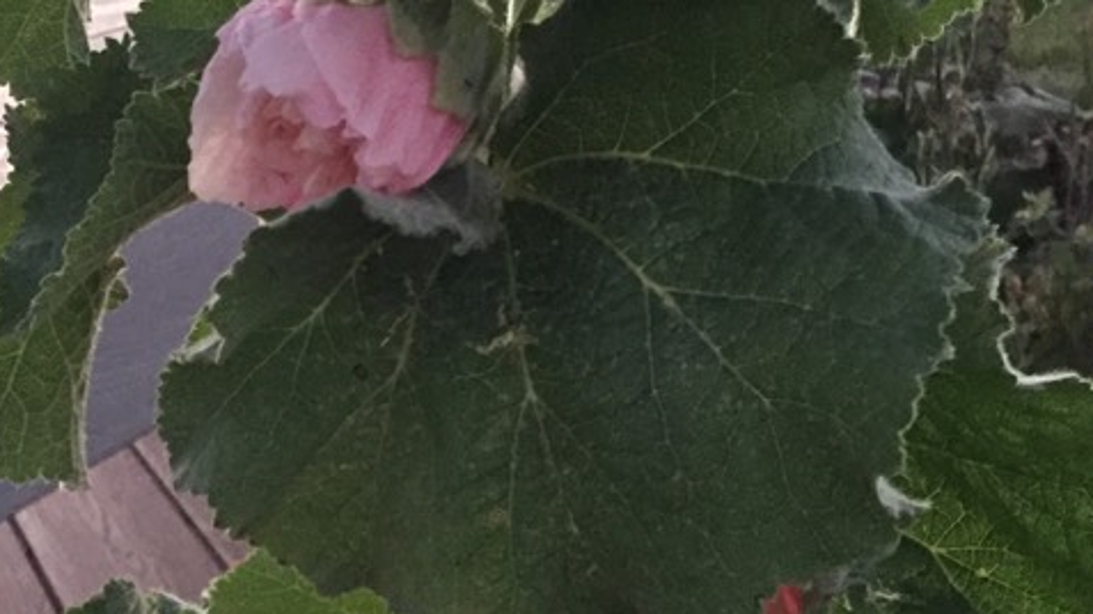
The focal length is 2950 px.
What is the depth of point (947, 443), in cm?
68.4
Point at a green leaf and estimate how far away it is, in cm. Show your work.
Pixel: (594, 344)
Opposite edges: (237, 530), (903, 172)
Span in the image = sqrt((903 - 237)^2 + (530 - 172)^2) = 756 px
True span: about 14.8 cm
Distance from the camera = focal length * true span / span in the image = 2950 * 14.8 / 756 = 57.8 cm
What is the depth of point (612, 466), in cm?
56.9
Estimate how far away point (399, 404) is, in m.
0.58
